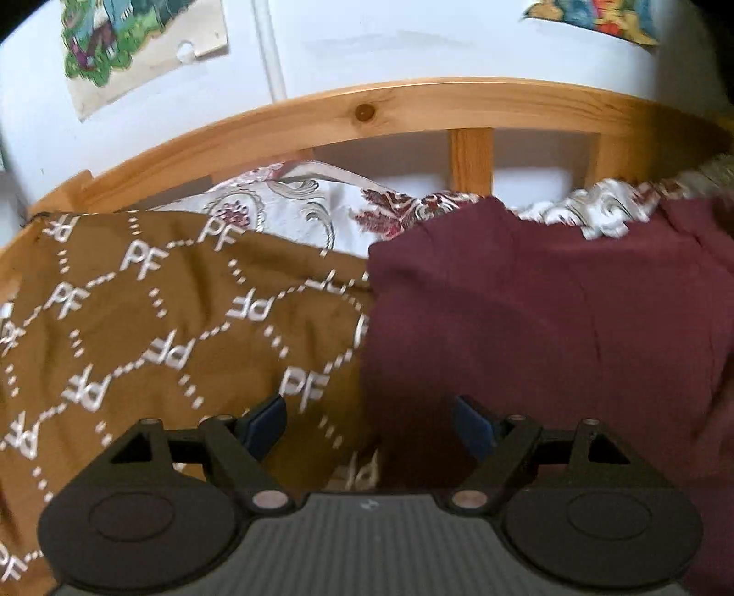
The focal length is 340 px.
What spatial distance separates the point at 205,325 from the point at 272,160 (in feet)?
0.63

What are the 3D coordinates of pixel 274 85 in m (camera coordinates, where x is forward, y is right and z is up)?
(0.317, -0.112, 0.271)

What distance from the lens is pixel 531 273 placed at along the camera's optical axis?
0.24 metres

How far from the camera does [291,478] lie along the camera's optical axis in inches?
7.47

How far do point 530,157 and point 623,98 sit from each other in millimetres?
155

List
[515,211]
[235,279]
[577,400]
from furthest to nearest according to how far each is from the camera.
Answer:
1. [515,211]
2. [235,279]
3. [577,400]

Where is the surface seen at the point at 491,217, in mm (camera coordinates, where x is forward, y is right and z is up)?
(297, 113, 94)

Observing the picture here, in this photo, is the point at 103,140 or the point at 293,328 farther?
the point at 103,140

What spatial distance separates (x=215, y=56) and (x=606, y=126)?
46.6 cm

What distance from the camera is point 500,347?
8.36 inches

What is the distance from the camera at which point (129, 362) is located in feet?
0.62

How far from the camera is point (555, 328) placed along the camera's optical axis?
0.21 metres

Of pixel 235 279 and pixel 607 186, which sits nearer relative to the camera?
pixel 235 279

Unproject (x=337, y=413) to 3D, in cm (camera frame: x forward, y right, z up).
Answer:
(22.2, -2.3, -6.4)

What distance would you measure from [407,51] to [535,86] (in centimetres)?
14.7

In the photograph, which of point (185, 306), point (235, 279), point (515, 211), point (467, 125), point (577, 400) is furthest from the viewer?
point (515, 211)

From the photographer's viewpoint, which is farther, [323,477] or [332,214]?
[332,214]

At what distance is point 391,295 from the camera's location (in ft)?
0.80

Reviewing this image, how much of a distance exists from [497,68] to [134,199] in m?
0.46

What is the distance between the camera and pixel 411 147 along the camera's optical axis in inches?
13.16

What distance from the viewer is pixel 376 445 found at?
0.21m

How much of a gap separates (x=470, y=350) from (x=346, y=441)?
0.330 feet

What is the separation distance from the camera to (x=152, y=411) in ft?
0.59
